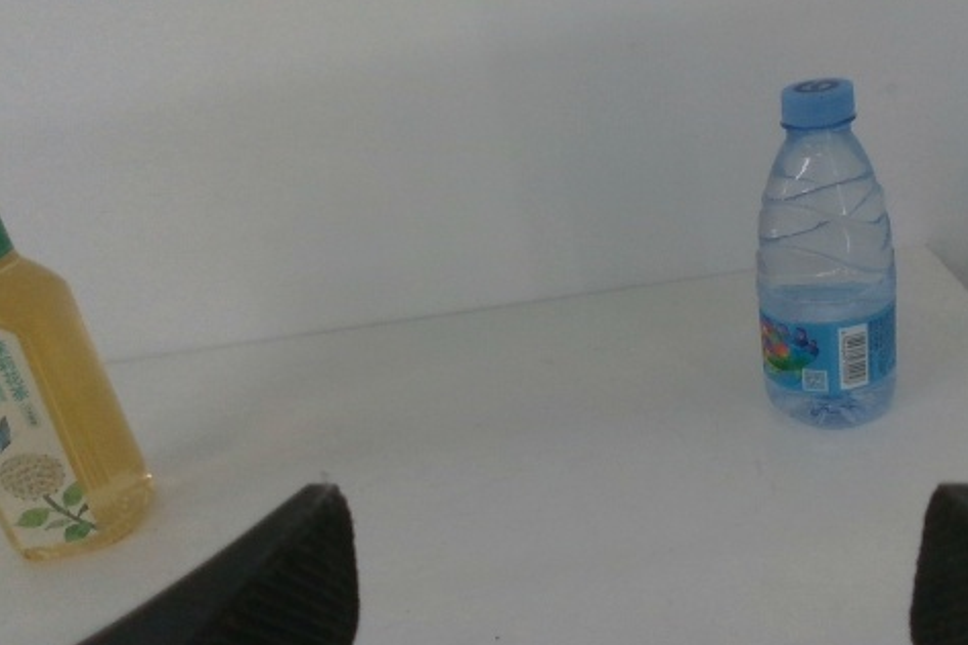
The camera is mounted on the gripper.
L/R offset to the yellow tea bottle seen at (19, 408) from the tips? left 26.8cm
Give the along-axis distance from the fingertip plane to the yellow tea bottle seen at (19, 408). 28.2cm
